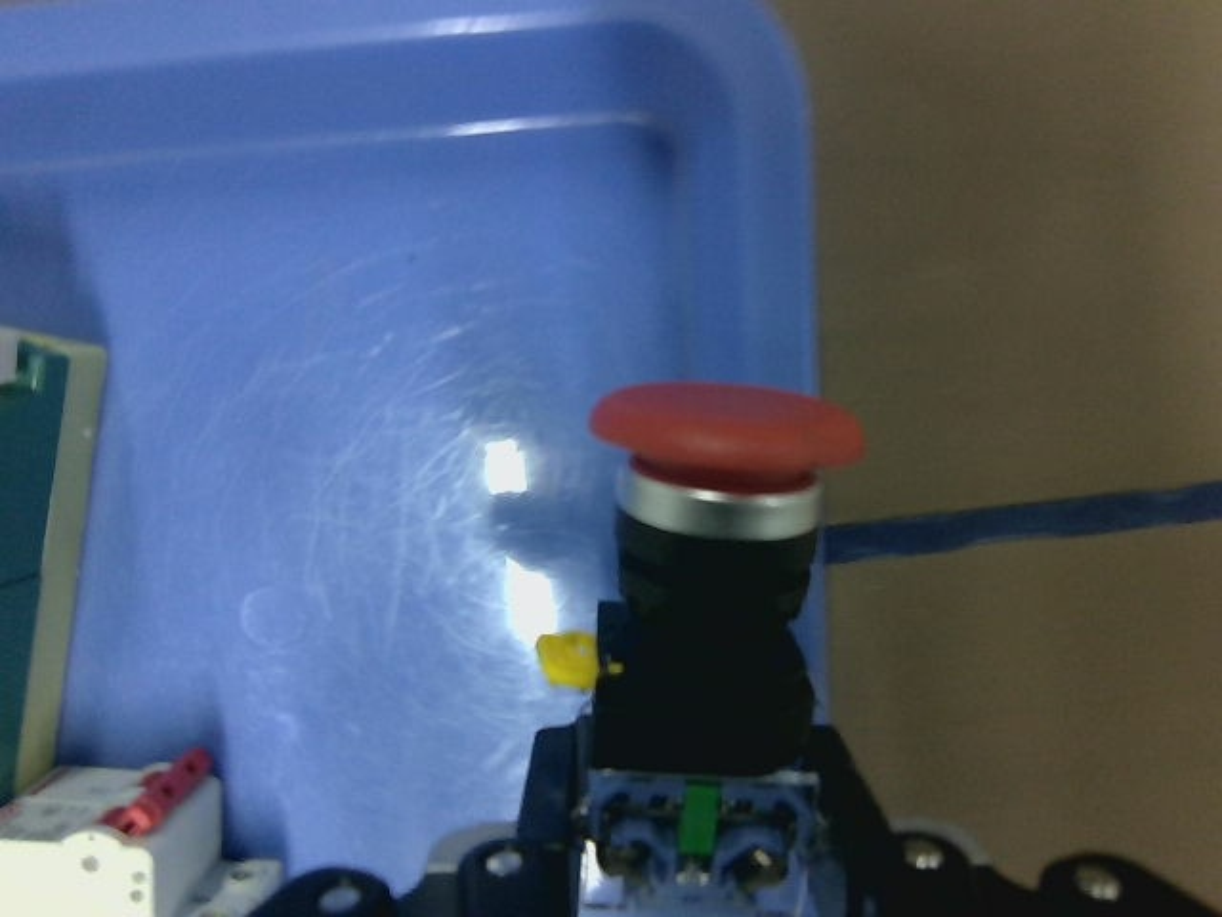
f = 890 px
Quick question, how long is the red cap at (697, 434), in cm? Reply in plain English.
The longest visible dimension of the red cap at (697, 434) is 4.2 cm.
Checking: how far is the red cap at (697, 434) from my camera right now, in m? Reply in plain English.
The red cap at (697, 434) lies at roughly 0.129 m from the camera.
